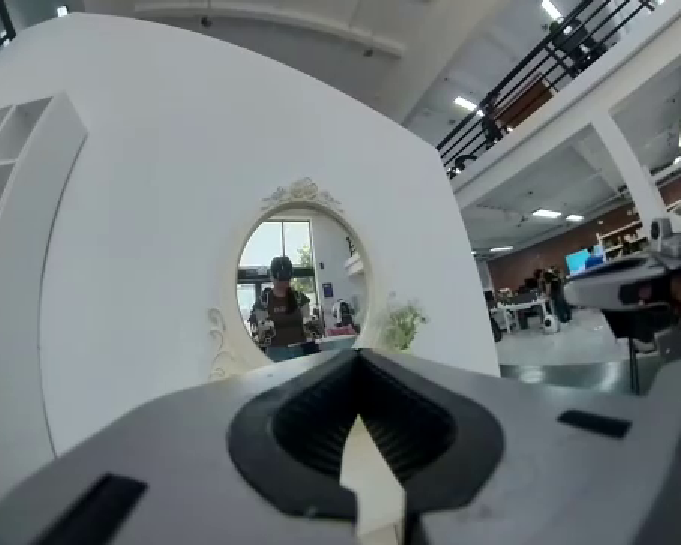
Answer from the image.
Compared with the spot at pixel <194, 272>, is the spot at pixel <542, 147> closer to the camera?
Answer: no
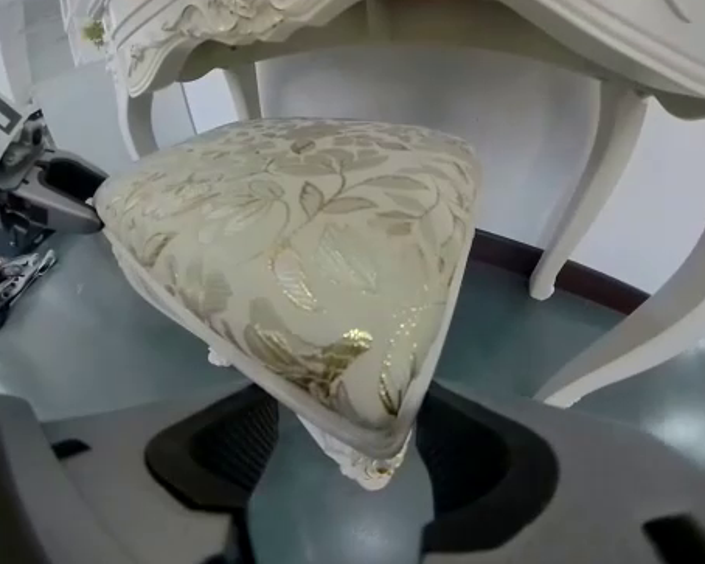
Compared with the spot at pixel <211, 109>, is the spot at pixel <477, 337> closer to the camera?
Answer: yes
